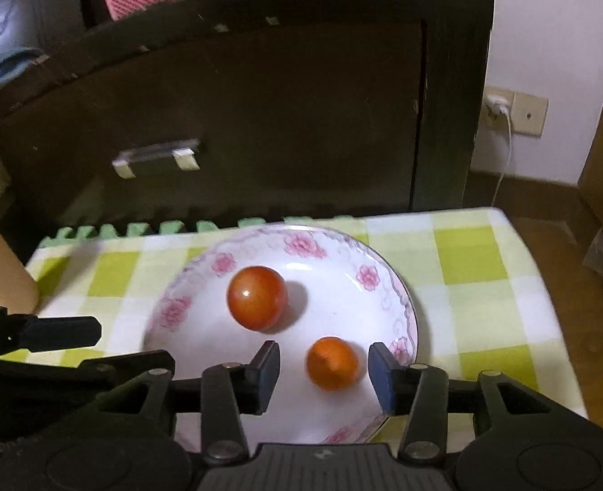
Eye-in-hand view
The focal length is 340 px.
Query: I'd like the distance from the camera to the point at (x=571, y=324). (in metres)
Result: approximately 0.475 metres
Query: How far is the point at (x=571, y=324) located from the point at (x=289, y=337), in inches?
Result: approximately 22.9 inches
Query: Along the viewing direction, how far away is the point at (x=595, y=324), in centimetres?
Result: approximately 45.9 centimetres
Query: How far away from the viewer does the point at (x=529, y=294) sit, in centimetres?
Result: approximately 21.5 centimetres
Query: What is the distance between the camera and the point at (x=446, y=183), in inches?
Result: approximately 10.4 inches
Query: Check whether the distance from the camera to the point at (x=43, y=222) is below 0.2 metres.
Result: no
